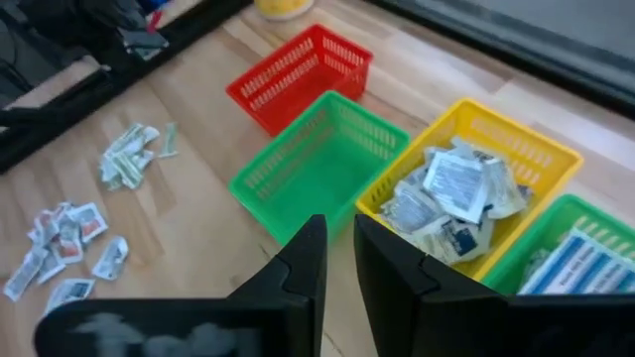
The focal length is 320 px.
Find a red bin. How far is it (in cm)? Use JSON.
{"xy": [320, 63], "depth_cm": 45.7}
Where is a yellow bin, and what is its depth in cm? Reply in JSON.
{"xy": [546, 163], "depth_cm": 27.8}
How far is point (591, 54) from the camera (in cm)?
139.3
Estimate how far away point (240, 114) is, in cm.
45.4
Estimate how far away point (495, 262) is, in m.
0.23
